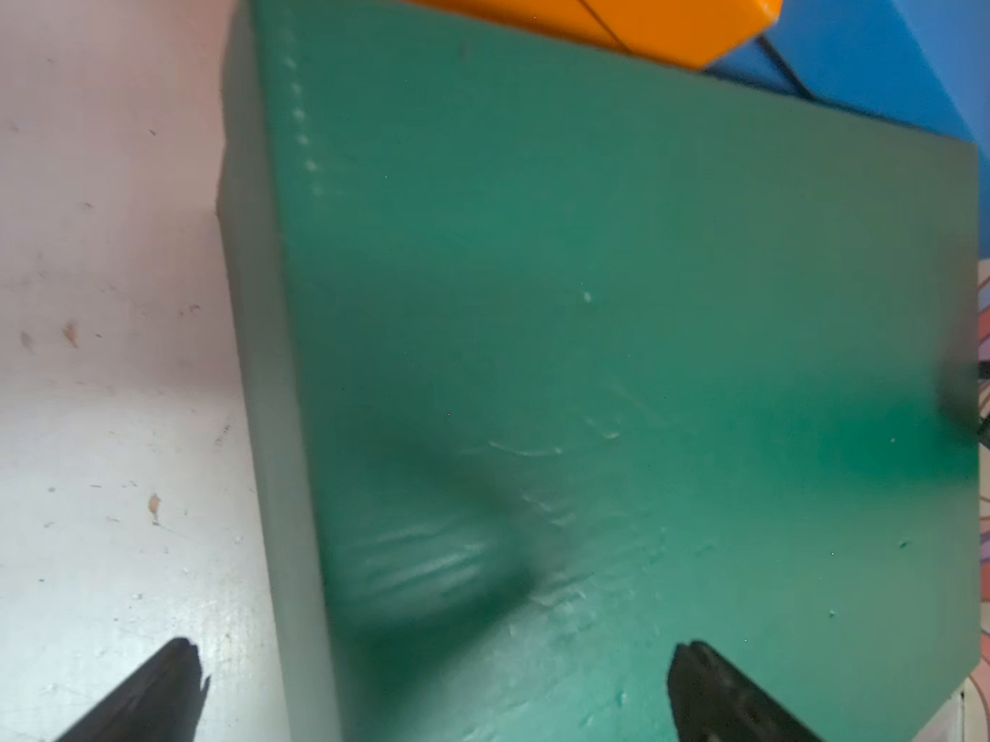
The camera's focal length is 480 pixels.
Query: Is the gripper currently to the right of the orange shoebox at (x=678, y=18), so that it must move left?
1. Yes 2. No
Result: 2.
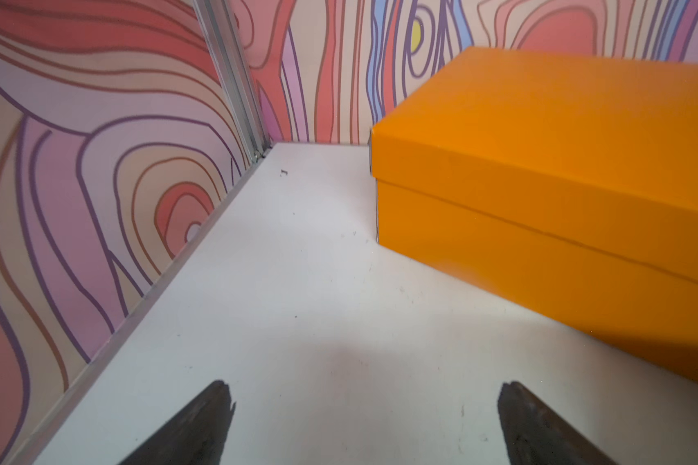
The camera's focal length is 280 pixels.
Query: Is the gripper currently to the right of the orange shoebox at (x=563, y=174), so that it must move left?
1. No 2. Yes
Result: 1.
